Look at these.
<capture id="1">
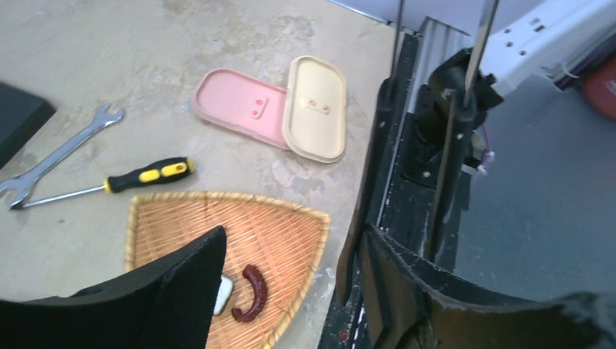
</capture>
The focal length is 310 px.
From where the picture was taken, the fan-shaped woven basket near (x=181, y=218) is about 14.4 inches away.
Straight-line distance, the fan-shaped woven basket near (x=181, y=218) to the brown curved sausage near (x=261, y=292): 5.0 inches.
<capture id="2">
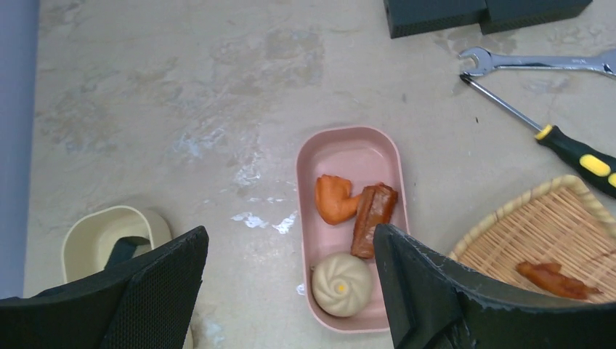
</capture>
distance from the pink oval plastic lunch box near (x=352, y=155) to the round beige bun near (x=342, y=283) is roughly 5.3 inches
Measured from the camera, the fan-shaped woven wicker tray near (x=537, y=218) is 11.2 inches away.
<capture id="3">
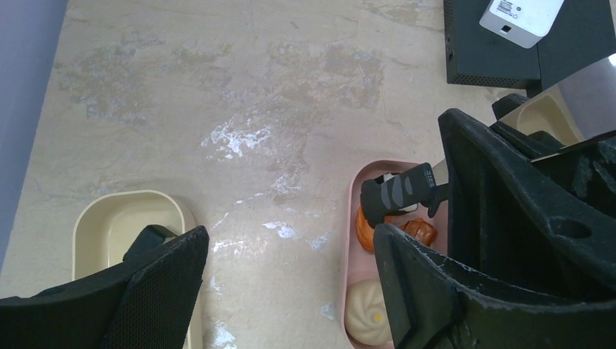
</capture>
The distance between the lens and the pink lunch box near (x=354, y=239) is 13.0 inches.
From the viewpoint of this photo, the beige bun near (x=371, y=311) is 11.1 inches away.
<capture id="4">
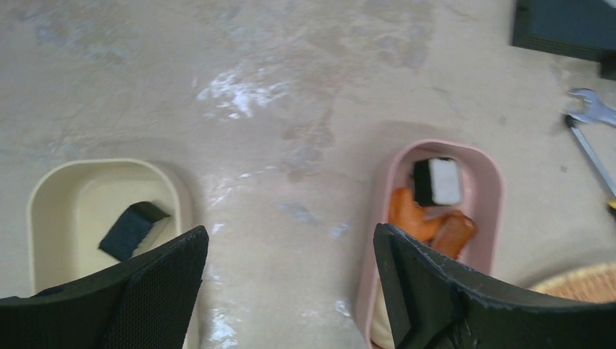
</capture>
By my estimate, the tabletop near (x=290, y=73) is 11.0 inches from the camera.
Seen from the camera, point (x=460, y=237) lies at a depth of 10.6 inches.
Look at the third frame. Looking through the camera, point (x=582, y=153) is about 4.3 inches away.
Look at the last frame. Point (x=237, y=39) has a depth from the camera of 10.8 inches.
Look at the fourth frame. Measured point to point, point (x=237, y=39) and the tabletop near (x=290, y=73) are 2.2 inches apart.
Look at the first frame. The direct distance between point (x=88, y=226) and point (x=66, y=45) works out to 11.5 inches.
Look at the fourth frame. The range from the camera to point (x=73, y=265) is 10.0 inches.
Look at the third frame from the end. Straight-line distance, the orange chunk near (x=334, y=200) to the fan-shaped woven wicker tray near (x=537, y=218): 7.4 inches.
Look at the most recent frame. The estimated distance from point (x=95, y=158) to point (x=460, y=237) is 12.5 inches.
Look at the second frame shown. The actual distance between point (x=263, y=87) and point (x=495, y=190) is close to 11.0 inches.
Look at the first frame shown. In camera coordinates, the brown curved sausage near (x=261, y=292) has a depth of 13.5 inches.
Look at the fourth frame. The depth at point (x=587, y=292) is 11.3 inches.
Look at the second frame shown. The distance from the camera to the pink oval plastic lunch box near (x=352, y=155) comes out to 13.4 inches.
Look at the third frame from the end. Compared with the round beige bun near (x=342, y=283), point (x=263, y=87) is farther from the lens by 3.7 inches.
